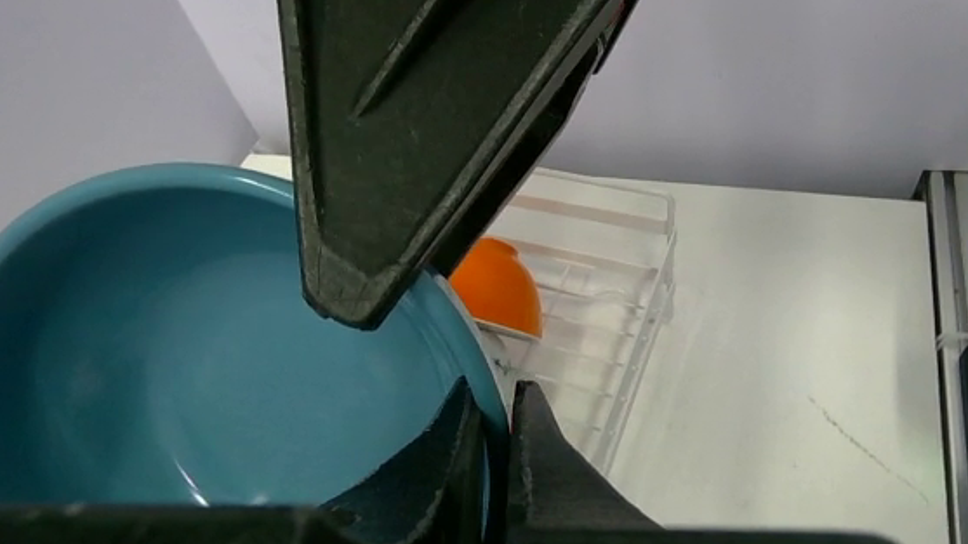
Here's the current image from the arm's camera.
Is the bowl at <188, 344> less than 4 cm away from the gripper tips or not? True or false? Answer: False
